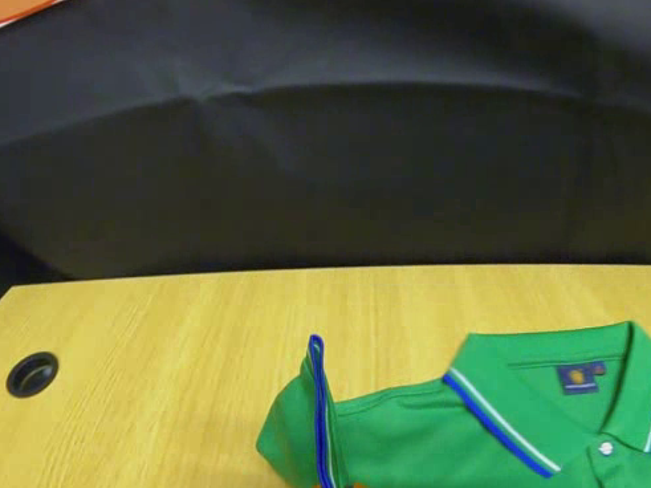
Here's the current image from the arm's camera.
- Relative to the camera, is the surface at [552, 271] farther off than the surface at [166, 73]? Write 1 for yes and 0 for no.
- 1
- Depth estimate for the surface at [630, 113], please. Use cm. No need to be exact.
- ~27 centimetres.
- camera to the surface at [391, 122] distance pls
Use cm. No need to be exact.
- ~30 centimetres.
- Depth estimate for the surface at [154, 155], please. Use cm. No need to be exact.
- ~32 centimetres.
